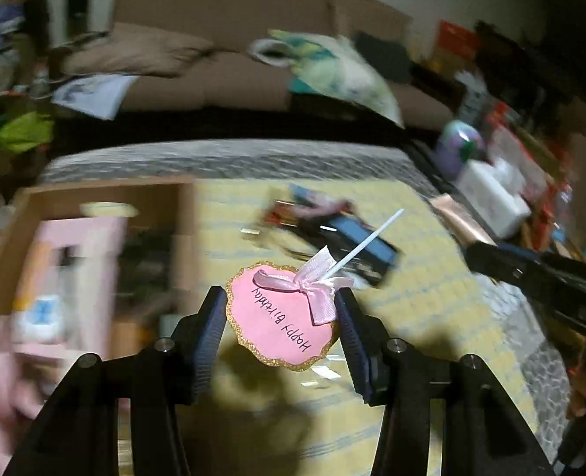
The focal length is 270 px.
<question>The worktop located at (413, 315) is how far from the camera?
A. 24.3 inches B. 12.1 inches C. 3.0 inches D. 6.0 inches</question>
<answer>B</answer>
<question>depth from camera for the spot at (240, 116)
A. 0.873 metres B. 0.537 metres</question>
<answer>A</answer>
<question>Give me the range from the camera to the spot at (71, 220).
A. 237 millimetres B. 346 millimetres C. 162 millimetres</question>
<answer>A</answer>
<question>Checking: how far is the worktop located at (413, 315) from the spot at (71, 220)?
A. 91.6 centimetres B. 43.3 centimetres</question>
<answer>B</answer>
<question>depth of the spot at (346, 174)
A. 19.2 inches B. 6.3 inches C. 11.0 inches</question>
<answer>A</answer>
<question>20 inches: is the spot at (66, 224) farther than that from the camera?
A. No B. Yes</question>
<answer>A</answer>
